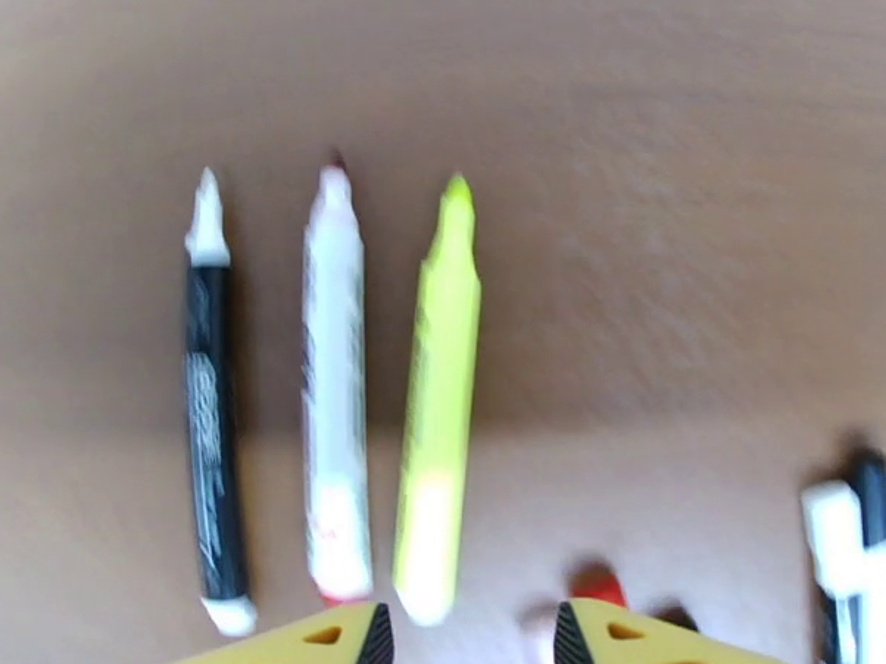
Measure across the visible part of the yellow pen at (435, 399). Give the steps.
Real size ≈ 1.7 cm
Edge pixels: (407, 397), (470, 403)
Size in pixels = √((470 − 407)² + (403 − 397)²) = 63 px
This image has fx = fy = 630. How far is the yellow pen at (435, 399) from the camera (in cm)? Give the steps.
Distance from the camera = focal length × real size ÷ size in pixels = 630 × 1.7 ÷ 63 = 17.0 cm
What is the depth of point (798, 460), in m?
0.17
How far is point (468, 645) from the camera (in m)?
0.17
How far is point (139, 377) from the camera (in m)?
0.18
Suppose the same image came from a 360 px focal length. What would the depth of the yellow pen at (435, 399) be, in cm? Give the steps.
Distance from the camera = focal length × real size ÷ size in pixels = 360 × 1.7 ÷ 63 = 9.7 cm
